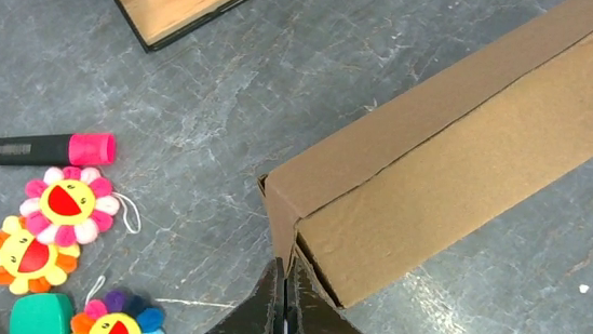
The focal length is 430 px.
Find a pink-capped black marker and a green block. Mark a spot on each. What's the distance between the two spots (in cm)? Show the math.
Pink-capped black marker: at (51, 148), depth: about 35.0 cm
Green block: at (39, 319), depth: about 31.9 cm
Offset across the image: about 13.5 cm
Depth offset = 35.0 - 31.9 = 3.1 cm
Total distance = sqrt(offset across the image^2 + depth offset^2) = sqrt(13.5^2 + 3.1^2) = 13.9 cm
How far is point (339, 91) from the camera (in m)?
0.37
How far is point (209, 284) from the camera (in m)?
0.34
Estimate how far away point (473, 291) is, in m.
0.34
